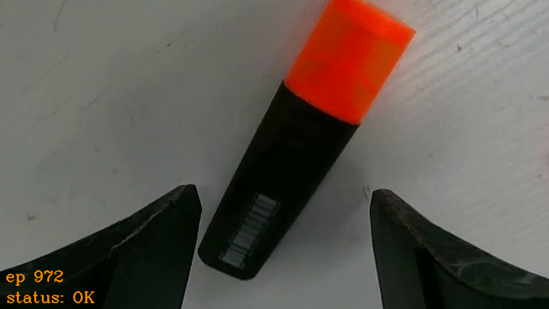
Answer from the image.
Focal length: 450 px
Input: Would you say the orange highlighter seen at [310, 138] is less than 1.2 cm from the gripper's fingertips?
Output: No.
